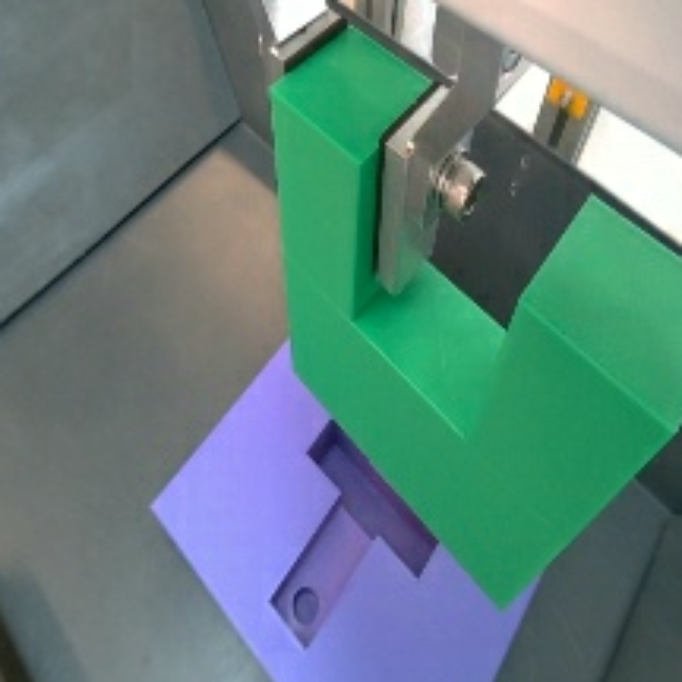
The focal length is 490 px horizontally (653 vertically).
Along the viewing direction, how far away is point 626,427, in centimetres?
9.2 cm
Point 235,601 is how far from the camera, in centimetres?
33.0 cm
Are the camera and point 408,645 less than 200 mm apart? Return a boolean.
false
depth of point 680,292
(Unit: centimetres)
9.9 cm
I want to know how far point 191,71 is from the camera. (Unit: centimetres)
55.6 cm
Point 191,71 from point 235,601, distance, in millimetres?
442 mm
